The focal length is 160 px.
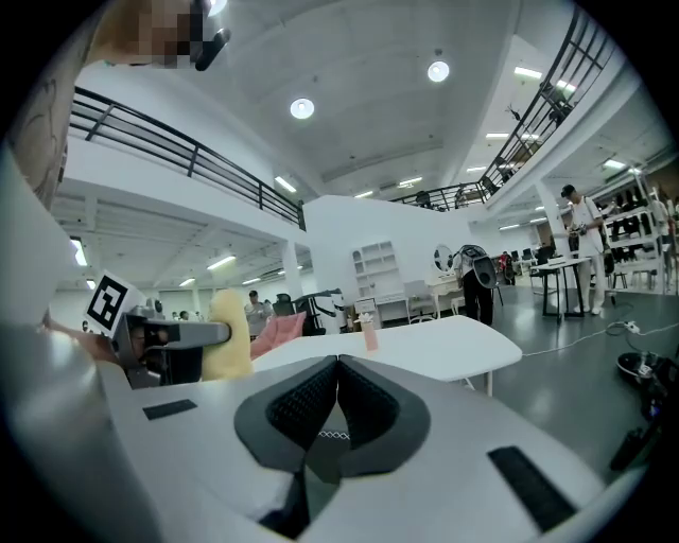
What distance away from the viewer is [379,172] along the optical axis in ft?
21.98

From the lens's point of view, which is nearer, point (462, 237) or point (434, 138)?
point (462, 237)

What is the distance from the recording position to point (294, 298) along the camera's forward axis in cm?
349.4

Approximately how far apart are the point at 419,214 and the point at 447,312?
2390 mm

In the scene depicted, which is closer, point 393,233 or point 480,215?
point 393,233

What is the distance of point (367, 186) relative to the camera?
7.71m

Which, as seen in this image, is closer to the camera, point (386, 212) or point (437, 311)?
point (437, 311)

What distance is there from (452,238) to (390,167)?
5.15 metres

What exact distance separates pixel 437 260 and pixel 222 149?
5.31m

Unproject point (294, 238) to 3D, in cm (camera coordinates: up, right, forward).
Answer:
(91.5, -107.0, 374.4)

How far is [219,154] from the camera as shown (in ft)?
6.81

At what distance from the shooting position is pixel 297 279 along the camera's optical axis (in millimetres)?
3580

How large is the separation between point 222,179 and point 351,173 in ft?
19.15

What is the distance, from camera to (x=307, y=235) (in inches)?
172.36

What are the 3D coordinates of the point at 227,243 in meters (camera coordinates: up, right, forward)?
(0.782, -2.662, 3.360)

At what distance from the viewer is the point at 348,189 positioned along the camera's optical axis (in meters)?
7.71

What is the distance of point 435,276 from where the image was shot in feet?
11.05

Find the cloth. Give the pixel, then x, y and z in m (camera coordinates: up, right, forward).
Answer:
(236,358), at (-0.116, -0.143, 0.187)
